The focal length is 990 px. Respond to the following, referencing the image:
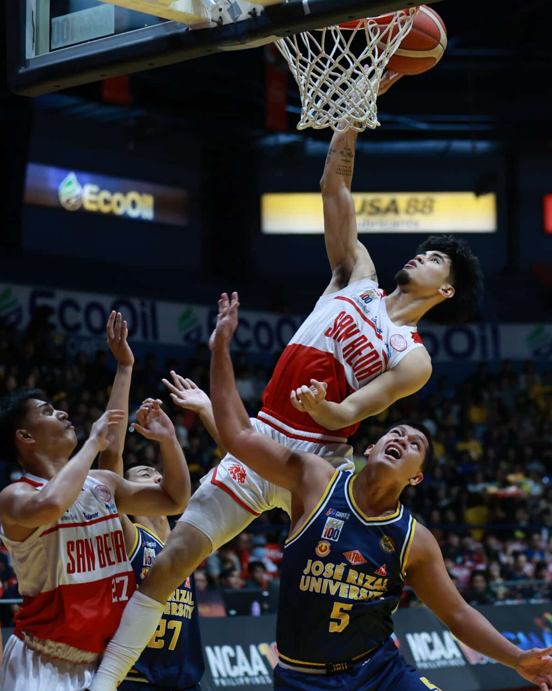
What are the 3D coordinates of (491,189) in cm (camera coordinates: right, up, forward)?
(418, 303, 1920)

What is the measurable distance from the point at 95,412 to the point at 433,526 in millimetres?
4165

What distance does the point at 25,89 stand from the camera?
4.40m

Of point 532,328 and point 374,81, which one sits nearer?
point 374,81

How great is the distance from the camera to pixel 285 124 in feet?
52.2

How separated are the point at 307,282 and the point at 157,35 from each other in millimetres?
14918

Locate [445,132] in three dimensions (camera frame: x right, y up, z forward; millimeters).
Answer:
(3389, 4260, 19766)

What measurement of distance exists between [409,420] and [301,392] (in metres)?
0.74

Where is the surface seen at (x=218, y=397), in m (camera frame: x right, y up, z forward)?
(-0.24, -0.21, 4.07)

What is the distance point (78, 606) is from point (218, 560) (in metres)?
5.92

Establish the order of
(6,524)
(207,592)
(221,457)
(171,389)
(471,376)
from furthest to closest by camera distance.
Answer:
(471,376) → (221,457) → (207,592) → (171,389) → (6,524)

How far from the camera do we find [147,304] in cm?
1552

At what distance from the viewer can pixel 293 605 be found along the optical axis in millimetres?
4050

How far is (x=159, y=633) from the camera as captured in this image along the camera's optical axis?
15.3 feet

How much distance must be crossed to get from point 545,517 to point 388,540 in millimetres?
9995

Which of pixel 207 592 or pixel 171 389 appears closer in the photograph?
pixel 171 389

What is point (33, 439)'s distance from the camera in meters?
4.10

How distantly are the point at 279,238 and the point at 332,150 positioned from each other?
1413 cm

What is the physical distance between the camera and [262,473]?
4187 millimetres

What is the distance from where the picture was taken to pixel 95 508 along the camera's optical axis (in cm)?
415

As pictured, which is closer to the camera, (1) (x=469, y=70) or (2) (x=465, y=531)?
(2) (x=465, y=531)

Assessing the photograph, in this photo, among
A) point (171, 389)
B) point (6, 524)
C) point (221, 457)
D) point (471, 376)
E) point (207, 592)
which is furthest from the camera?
point (471, 376)

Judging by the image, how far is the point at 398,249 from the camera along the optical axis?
19.4 metres
